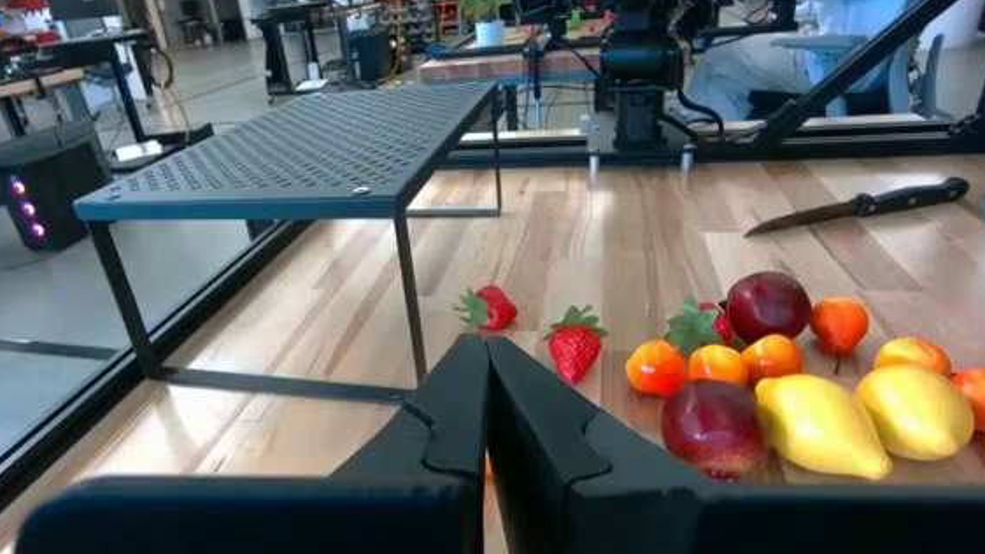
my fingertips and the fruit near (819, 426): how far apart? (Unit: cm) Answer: 24 centimetres
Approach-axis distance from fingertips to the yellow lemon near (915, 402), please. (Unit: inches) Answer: 5 inches
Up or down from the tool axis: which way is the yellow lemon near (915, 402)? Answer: Down
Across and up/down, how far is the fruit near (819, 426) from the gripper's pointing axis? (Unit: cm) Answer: 17 centimetres to the right, then 10 centimetres down
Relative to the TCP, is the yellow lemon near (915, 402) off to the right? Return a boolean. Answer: True
